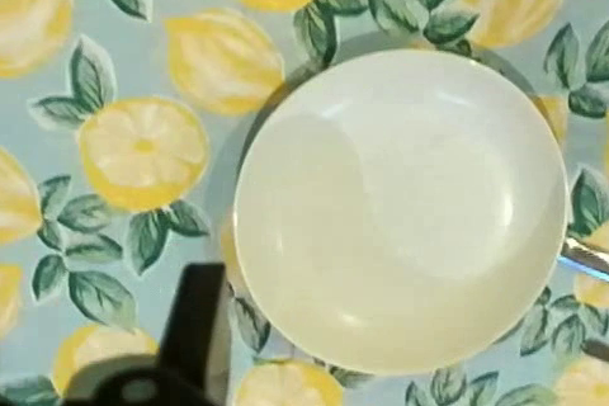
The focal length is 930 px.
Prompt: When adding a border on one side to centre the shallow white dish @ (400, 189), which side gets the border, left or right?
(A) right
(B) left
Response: A

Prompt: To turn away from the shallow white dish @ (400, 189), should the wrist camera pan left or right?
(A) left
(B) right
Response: A

